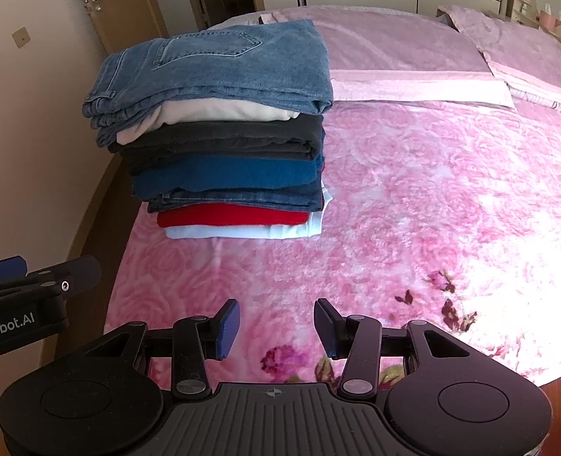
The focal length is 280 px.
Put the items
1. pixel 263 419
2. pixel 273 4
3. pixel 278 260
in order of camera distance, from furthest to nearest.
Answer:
pixel 273 4 > pixel 278 260 > pixel 263 419

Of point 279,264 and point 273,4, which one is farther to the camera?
point 273,4

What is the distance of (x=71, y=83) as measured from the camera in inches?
40.68

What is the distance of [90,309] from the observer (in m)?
1.028

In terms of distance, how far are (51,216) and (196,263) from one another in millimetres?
1096

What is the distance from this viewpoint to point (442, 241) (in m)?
0.439

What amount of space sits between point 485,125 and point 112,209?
1666mm

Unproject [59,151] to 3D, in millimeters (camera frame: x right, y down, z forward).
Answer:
(-1078, -389, 1042)

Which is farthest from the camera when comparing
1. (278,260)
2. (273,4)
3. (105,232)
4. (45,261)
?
(273,4)

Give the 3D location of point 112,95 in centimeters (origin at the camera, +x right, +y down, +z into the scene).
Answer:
(-21.4, -17.2, 29.1)

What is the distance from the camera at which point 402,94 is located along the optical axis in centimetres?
66.6

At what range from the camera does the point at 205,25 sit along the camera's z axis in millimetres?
2544

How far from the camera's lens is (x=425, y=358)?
64 mm

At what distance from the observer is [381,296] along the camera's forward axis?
39.5cm

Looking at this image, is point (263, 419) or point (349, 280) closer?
point (263, 419)

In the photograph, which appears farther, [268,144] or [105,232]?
[105,232]

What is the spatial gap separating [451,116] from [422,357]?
0.819 metres

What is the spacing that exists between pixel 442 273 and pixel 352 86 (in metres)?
0.498

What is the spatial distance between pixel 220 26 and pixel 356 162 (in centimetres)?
86.5

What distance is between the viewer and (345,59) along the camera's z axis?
61.3 centimetres

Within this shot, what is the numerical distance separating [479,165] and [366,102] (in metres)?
0.345

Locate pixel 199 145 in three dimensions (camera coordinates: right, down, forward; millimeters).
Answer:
(-100, -103, 331)

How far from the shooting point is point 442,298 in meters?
0.380
